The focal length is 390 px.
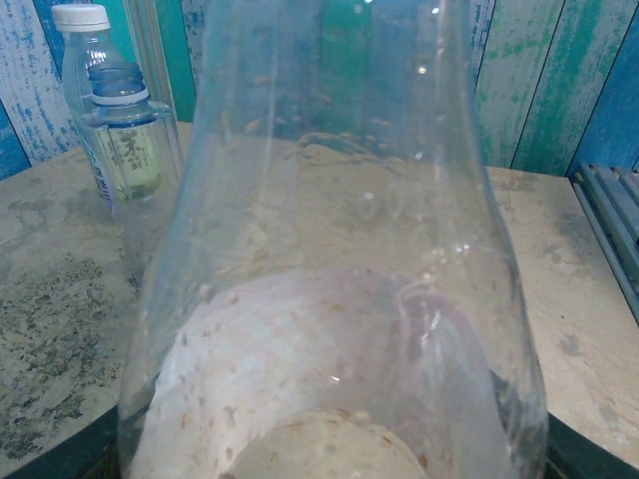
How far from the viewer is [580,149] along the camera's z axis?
576 mm

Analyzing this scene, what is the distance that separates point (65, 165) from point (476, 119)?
600 mm

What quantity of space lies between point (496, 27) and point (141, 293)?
0.546 meters

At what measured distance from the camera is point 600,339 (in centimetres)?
30.4

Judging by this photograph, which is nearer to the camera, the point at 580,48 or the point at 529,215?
the point at 529,215

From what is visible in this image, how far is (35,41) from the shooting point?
51.7 centimetres

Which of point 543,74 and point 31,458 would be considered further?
point 543,74

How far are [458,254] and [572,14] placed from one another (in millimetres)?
370

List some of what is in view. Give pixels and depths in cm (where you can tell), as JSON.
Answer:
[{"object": "uncapped green-yellow-labelled bottle", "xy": [125, 131], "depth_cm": 22.8}, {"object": "capped clear bottle", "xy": [83, 41]}]

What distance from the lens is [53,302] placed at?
0.321 meters

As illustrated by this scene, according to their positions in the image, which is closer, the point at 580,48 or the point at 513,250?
the point at 513,250

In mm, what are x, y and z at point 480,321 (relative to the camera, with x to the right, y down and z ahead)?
(126, 64, 306)

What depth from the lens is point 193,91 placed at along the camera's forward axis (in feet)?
2.381

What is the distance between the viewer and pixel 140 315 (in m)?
0.308

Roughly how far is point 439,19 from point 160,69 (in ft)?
1.596

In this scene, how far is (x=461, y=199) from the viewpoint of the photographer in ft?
1.549

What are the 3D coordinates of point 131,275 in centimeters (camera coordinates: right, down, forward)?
(-17.2, 3.2, 35.1)

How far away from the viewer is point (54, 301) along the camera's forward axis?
1.056 feet
